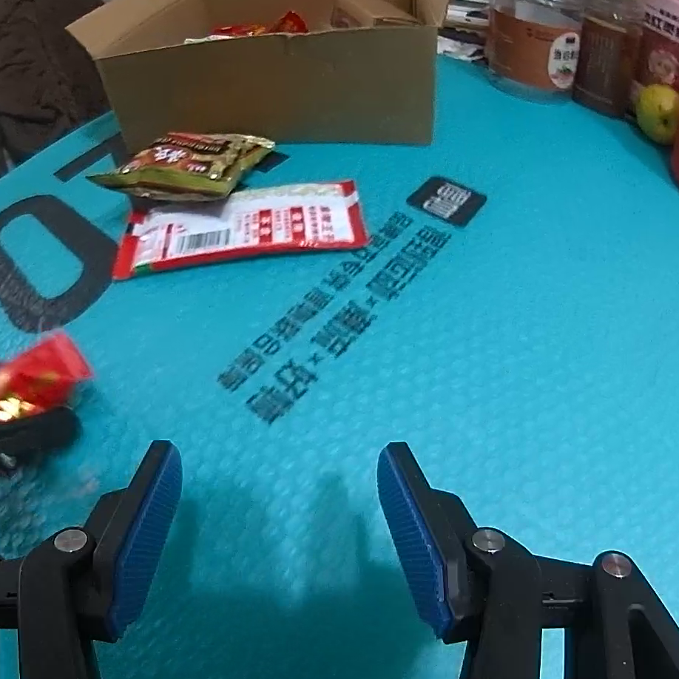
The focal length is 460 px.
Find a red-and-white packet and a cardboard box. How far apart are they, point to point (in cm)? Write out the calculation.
Red-and-white packet: at (319, 213), depth ≈ 23.9 cm
Cardboard box: at (271, 83), depth ≈ 26.1 cm
Difference in the image plane ≈ 9.9 cm
Depth difference = 26.1 − 23.9 = 2.2 cm
Distance = √(difference in the image plane² + depth difference²) = √(9.9² + 2.2²) = 10.1 cm
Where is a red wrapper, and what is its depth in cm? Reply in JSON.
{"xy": [36, 380], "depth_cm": 16.4}
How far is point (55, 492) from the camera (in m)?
0.17
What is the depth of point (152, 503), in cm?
9.4
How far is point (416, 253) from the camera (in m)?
0.22
